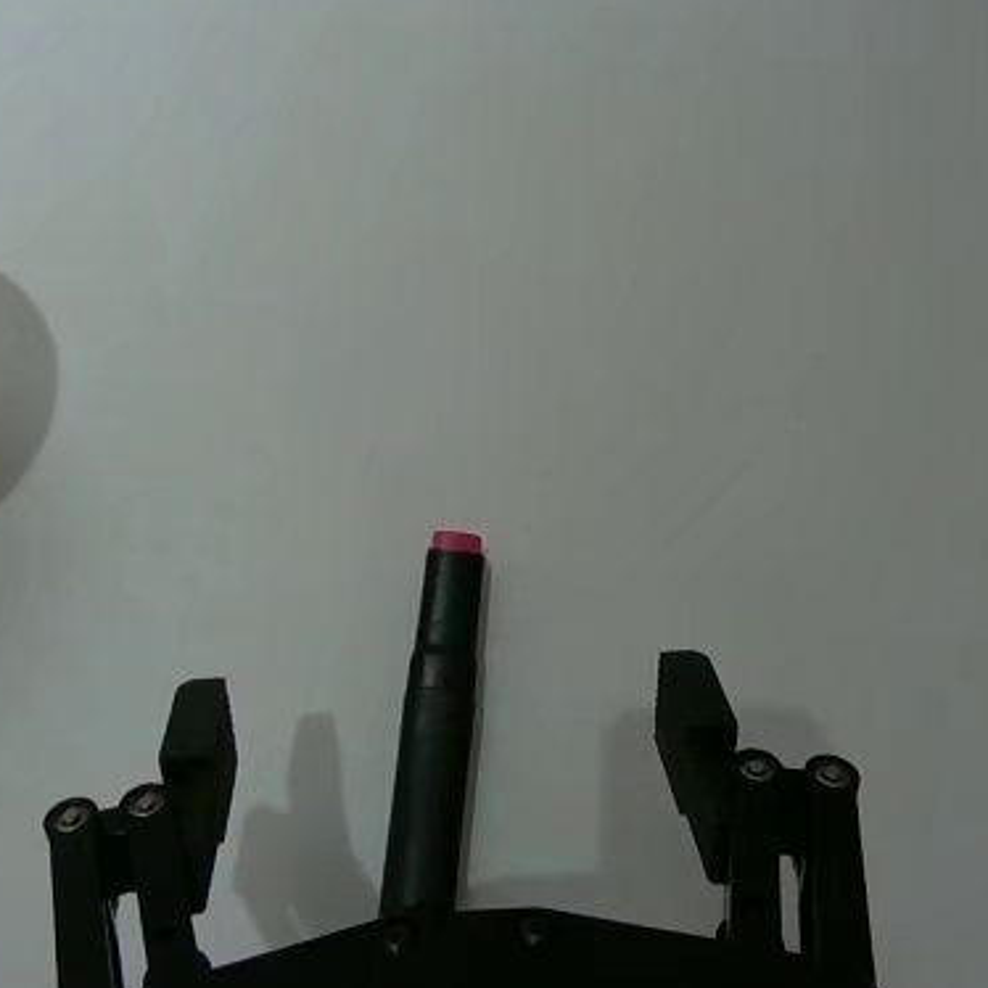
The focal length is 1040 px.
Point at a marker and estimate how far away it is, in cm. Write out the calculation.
Location: (439, 706)
Edge pixels: (402, 721), (473, 727)
Size in pixels = √((473 - 402)² + (727 - 721)²) = 71 px
Real size ≈ 1.6 cm
Depth = focal length × real size / size in pixels = 1040 × 1.6 / 71 = 23.4 cm
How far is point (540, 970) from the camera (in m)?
0.10
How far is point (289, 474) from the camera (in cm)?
28.0
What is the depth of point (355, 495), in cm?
27.8
